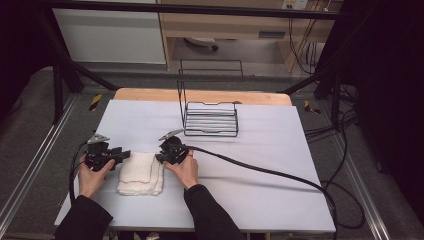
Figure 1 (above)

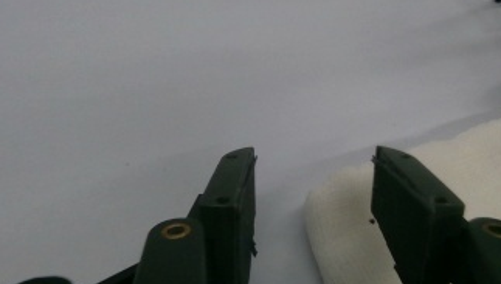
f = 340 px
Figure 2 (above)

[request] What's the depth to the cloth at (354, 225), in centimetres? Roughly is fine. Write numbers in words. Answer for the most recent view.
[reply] Ten centimetres.
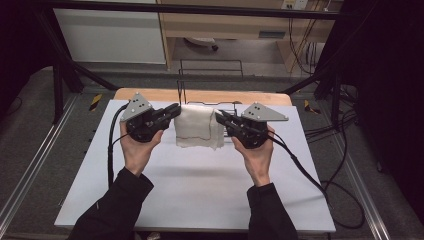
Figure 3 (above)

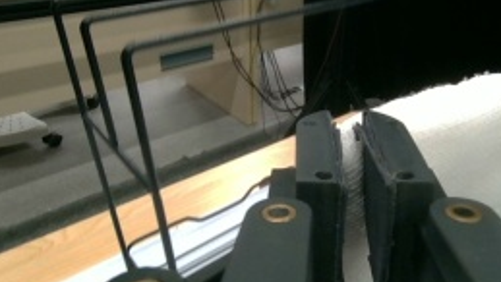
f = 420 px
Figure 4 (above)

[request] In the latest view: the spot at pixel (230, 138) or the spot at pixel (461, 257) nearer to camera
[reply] The spot at pixel (461, 257).
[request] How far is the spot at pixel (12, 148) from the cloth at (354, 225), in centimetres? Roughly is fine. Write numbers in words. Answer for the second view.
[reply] Twelve centimetres.
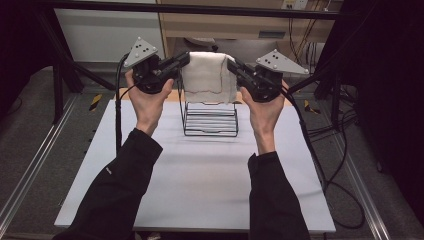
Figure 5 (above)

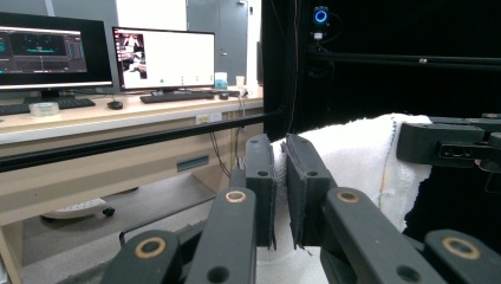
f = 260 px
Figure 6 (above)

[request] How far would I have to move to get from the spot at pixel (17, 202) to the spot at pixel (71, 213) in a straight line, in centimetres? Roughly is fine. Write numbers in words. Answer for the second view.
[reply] Two centimetres.
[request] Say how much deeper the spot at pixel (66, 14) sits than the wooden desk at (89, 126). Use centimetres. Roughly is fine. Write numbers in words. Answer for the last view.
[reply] Thirty-six centimetres.
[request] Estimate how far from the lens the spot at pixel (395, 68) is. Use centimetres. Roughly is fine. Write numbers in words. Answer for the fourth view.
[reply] One hundred fifty-five centimetres.
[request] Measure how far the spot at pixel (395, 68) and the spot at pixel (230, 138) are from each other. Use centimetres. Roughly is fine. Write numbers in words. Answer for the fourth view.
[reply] Seventy-three centimetres.
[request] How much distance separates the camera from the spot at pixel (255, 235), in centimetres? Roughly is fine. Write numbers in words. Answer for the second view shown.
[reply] Twelve centimetres.
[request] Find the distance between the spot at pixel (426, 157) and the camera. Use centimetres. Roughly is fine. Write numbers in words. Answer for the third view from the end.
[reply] Twelve centimetres.
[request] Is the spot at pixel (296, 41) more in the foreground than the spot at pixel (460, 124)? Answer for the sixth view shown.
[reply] No.
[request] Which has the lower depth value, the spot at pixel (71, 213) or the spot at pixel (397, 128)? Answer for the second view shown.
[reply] The spot at pixel (71, 213).
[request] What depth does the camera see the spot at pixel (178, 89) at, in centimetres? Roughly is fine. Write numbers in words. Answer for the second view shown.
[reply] Fifteen centimetres.
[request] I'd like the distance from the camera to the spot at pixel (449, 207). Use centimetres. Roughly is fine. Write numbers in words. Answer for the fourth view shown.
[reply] Seven centimetres.
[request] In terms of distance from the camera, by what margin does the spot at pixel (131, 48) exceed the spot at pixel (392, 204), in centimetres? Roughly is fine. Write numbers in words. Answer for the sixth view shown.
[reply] One hundred twenty-nine centimetres.
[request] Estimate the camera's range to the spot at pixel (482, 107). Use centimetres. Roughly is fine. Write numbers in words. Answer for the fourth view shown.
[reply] Fourteen centimetres.
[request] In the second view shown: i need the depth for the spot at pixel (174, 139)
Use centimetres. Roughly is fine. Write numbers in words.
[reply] Fourteen centimetres.
